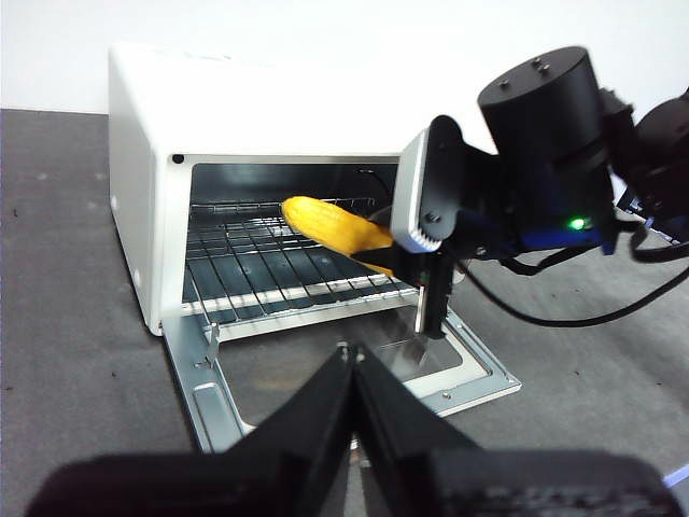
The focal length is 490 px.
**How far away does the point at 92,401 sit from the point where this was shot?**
38.1 centimeters

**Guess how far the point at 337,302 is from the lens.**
49.5 centimeters

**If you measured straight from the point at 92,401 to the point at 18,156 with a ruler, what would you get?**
39.1 centimeters

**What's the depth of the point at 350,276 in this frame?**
55.1 centimeters

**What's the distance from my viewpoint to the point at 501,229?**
31.7 centimeters

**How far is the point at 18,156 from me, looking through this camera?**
60.8 centimeters

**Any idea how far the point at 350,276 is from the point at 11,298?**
32.3 centimeters

